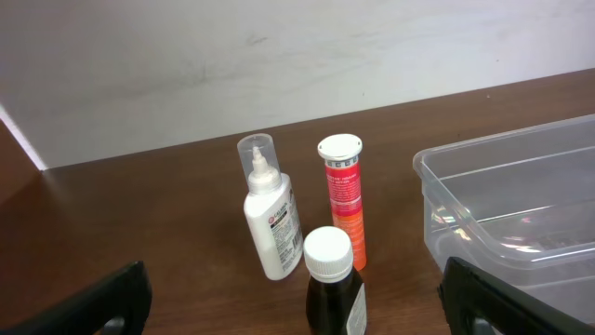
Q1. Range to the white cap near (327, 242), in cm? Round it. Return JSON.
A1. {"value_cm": 18}

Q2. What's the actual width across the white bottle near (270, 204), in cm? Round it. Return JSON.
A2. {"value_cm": 5}

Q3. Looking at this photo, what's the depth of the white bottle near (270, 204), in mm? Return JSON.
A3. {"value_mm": 253}

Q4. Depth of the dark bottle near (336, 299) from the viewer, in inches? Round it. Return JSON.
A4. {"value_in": 7}

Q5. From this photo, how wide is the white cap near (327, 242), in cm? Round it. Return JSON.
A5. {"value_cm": 3}

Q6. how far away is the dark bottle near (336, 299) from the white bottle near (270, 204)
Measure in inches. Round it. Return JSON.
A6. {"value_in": 4}

